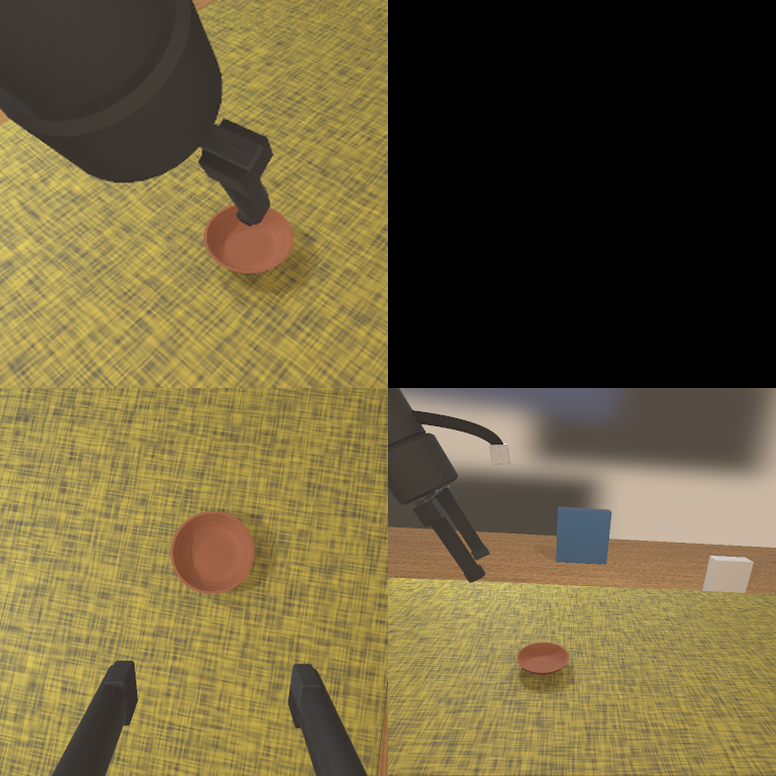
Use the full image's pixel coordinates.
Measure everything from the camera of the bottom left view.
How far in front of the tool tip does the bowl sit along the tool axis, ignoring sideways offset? roughly 9 inches
